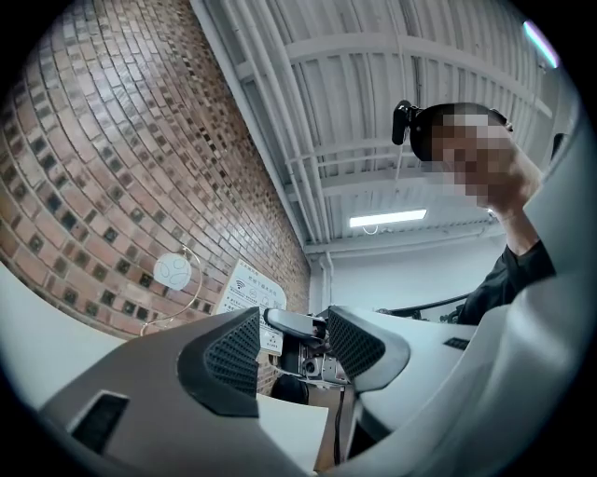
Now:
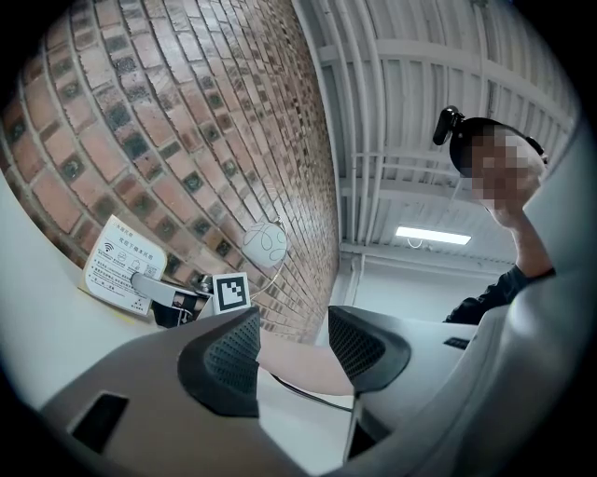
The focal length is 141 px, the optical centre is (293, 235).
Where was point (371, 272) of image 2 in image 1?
[341, 267]
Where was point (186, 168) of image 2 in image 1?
[103, 226]
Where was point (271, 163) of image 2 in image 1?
[179, 197]
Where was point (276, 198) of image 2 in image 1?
[192, 226]
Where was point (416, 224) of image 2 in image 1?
[370, 211]
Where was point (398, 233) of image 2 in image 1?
[352, 224]
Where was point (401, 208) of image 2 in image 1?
[352, 200]
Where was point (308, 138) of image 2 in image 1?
[225, 160]
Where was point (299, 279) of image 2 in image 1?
hidden
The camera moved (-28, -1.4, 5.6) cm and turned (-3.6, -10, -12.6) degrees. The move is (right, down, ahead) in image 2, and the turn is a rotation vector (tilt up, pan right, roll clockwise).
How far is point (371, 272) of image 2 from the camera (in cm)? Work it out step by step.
Same point in image 1: (341, 267)
Lens distortion: too large to triangulate
Depth by eye: about 289.6 cm
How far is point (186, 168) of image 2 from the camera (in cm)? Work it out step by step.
Same point in image 1: (103, 226)
Lens distortion: too large to triangulate
Depth by eye: about 26.5 cm
